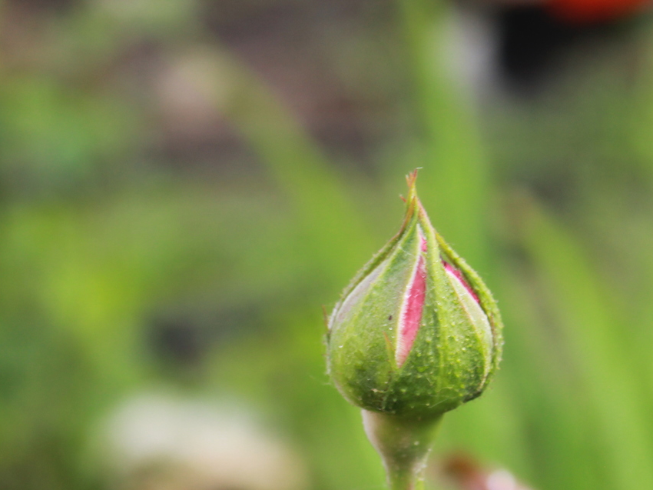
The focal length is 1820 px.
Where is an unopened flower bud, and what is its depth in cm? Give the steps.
Position in the image: (414, 328)
Edge pixels: (402, 416), (414, 175)
Size in the image = √((414 - 402)² + (416 - 175)²) = 241 px
True size ≈ 2.3 cm
Depth = focal length · true size / size in the image = 1820 · 2.3 / 241 = 17.4 cm
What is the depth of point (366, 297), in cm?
17.7
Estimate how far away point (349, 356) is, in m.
0.173
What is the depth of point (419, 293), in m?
0.176
